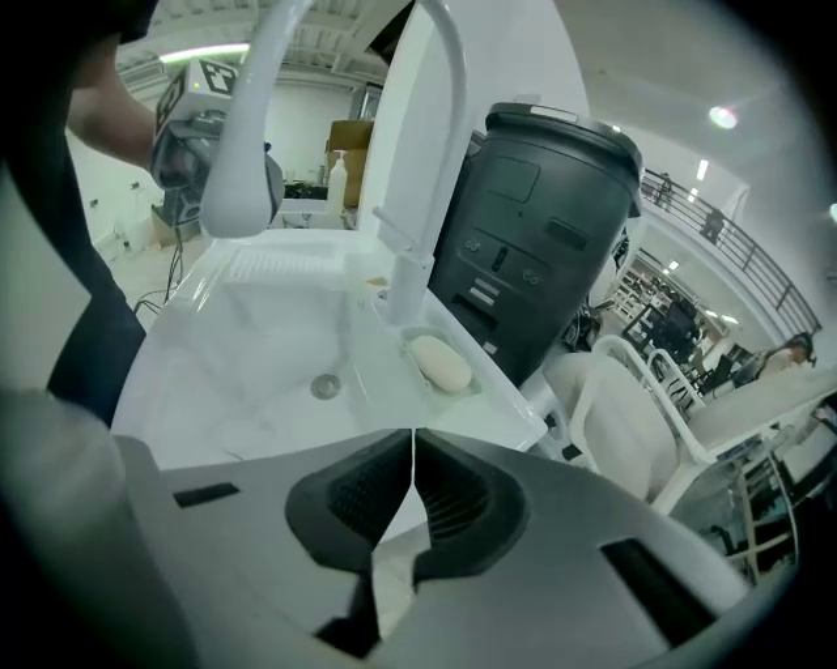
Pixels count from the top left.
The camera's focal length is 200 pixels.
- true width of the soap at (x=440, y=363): 5.2 cm
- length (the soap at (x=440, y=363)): 9.3 cm
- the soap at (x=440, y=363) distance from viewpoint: 25.1 cm
